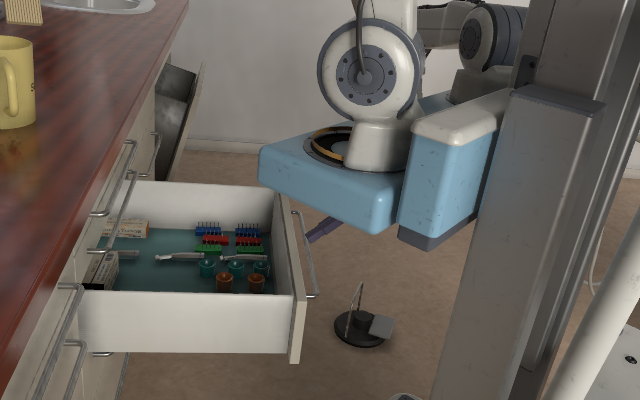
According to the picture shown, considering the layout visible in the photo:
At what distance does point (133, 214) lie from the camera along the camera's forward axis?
4.547 ft

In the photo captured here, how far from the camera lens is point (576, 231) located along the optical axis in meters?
0.818

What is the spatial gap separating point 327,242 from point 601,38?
1.872 m

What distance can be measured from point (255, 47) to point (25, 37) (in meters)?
1.682

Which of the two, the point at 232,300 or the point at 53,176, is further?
the point at 232,300

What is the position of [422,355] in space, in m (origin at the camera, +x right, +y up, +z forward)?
(0.317, -0.481, 1.811)

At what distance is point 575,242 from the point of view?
823 millimetres

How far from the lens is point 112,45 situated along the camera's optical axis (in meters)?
1.357

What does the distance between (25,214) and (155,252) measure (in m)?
0.701

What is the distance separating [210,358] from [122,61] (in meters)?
0.879

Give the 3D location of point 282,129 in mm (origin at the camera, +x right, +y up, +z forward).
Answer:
(-200, 377, 3131)

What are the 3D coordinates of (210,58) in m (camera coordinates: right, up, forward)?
(-0.546, 0.705, 2.920)

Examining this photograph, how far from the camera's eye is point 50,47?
1.271 m

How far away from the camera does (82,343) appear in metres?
0.853

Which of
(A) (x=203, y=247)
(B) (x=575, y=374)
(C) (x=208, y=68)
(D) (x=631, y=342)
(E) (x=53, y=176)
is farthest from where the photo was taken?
(C) (x=208, y=68)

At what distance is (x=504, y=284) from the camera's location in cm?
62.1

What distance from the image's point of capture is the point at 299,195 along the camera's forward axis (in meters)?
0.641

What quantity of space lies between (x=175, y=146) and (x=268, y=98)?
1181 millimetres

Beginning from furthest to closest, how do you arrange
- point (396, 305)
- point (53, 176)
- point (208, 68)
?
point (208, 68) > point (396, 305) > point (53, 176)

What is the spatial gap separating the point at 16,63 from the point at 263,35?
220.3cm

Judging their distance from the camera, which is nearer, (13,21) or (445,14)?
(13,21)

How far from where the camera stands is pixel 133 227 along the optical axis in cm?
134.1

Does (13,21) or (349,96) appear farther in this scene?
(13,21)
